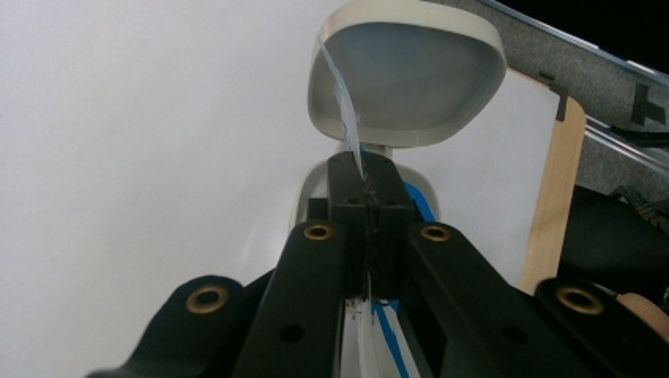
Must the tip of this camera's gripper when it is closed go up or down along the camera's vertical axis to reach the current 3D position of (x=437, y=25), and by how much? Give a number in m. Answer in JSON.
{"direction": "up", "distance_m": 0.054}

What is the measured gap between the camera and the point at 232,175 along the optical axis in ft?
0.891

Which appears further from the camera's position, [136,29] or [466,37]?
[136,29]

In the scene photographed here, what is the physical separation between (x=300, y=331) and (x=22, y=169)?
11.75 inches

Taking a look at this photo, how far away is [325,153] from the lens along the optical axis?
0.290 metres

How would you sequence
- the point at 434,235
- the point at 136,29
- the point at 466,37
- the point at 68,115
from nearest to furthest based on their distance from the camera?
the point at 434,235 → the point at 466,37 → the point at 68,115 → the point at 136,29

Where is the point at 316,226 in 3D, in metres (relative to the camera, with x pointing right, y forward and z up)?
(-0.004, 0.083, -0.009)

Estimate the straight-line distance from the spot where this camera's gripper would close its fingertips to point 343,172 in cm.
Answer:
1.2

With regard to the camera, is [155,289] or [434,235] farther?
[155,289]

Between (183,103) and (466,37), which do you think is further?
(183,103)

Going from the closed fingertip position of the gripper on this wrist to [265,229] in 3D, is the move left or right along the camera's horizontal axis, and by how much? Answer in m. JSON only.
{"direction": "left", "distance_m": 0.062}

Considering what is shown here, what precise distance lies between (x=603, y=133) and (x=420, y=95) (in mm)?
1348

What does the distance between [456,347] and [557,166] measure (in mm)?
348

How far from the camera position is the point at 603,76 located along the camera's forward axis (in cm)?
125.8

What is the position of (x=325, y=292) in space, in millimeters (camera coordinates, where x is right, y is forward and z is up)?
(-2, 61, -18)

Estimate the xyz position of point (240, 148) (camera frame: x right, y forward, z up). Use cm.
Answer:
(-7.7, 28.0, 3.3)

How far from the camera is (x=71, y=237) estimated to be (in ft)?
0.783

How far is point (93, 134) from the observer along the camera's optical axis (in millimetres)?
265

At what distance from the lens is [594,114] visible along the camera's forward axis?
1192mm

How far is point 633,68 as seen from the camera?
1255 millimetres

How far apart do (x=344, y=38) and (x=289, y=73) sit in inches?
7.97

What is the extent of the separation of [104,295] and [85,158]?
0.346 ft

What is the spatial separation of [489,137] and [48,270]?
0.368 m

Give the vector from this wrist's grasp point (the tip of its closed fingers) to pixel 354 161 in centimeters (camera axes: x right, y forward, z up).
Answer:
(-0.2, 2.1, 1.3)

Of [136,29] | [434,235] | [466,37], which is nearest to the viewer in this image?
[434,235]

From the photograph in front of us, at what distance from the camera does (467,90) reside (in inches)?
5.67

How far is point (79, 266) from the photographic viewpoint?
0.233 m
